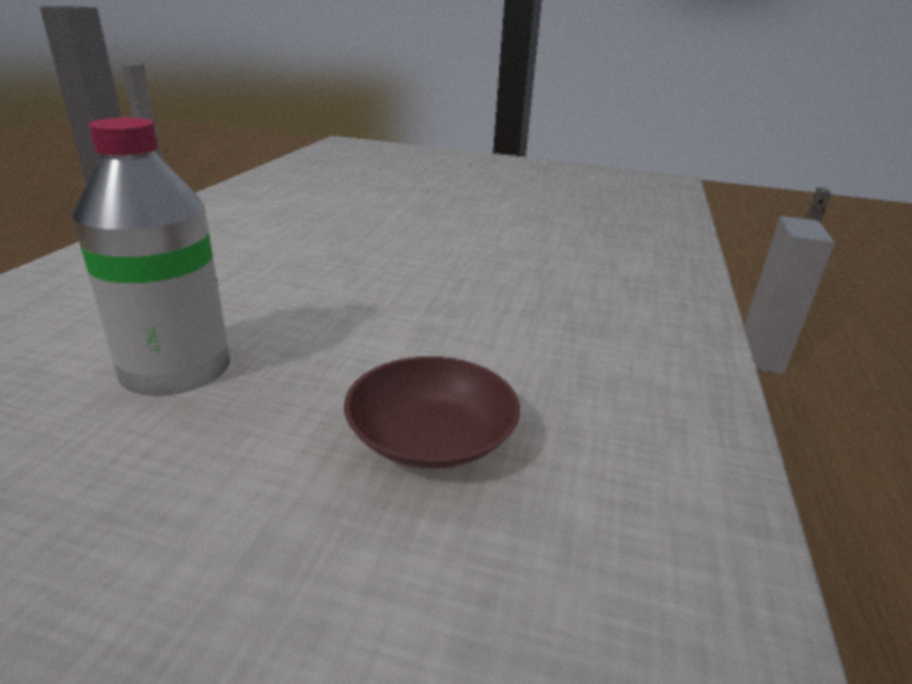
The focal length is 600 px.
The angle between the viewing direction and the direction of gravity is 60 degrees.
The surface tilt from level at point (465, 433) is 1 degree.
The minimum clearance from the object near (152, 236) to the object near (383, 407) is 9.6 cm.
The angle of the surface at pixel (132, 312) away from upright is 0 degrees.
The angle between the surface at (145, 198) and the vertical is 35 degrees.
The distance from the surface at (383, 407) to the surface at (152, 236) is 15.3 cm.
